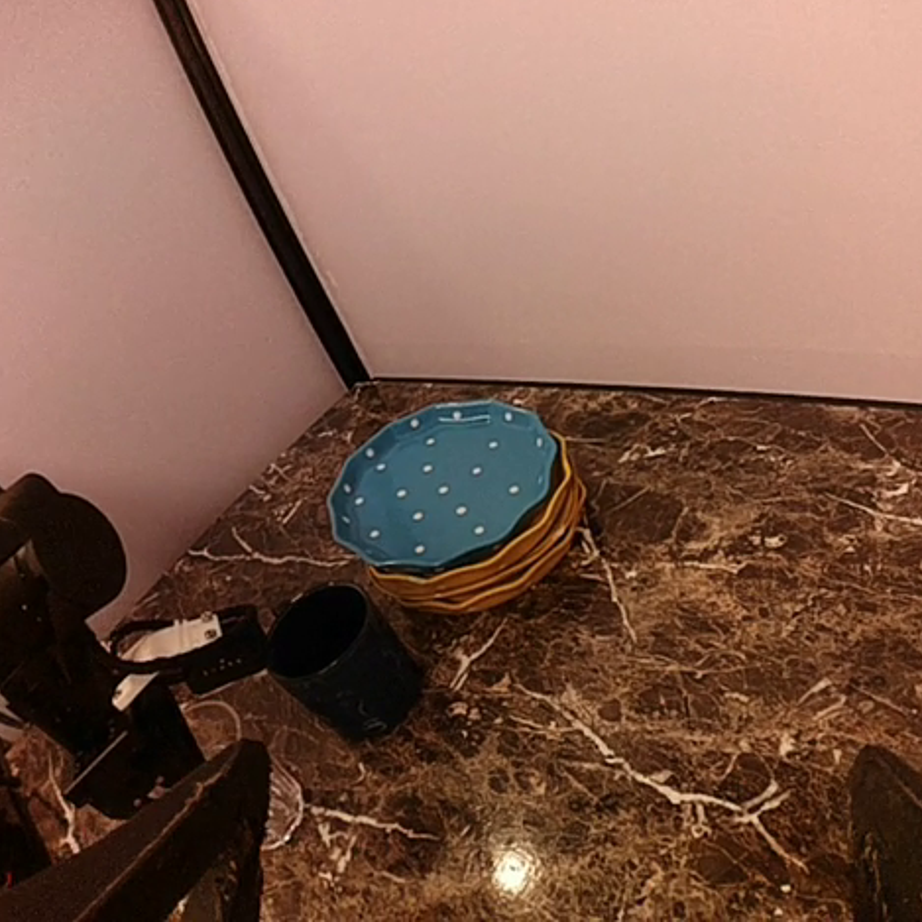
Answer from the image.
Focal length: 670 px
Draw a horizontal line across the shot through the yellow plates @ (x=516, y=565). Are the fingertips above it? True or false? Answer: False.
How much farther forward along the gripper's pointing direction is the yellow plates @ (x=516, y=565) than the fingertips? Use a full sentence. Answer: Counting only the direction the gripper points, the yellow plates @ (x=516, y=565) is ahead of the jaw tips by 34.3 centimetres.
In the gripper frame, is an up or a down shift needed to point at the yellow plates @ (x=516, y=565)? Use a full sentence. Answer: In the end effector's frame, the vertical direction toward the yellow plates @ (x=516, y=565) is down.
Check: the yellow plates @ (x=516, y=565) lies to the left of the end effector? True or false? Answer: true
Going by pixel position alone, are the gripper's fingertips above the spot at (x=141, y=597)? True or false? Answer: False.
